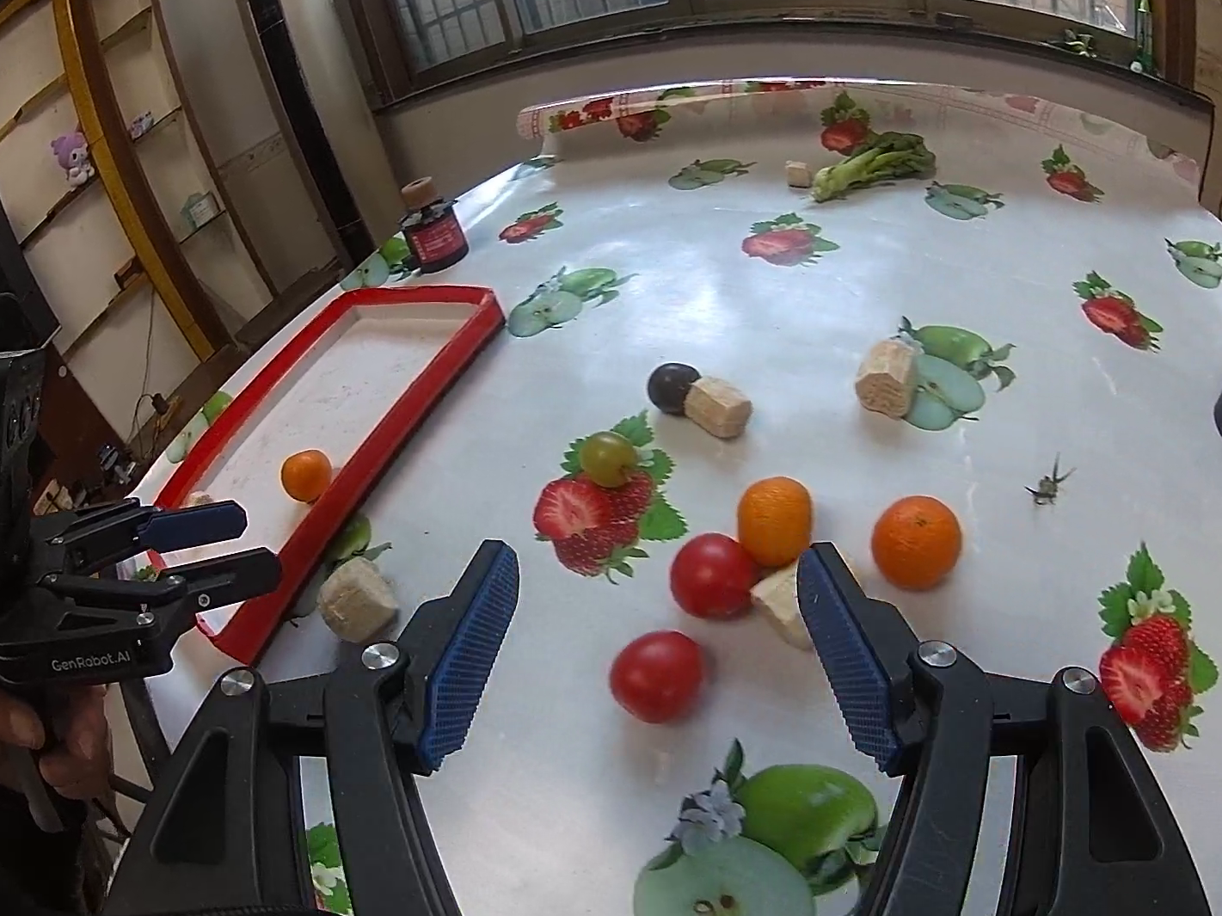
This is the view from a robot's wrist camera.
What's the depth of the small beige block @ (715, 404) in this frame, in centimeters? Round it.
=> I'd say 25 centimeters.
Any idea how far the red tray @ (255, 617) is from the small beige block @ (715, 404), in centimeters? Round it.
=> They're about 26 centimeters apart.
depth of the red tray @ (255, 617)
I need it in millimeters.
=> Around 199 millimeters.
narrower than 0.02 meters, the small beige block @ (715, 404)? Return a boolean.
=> False
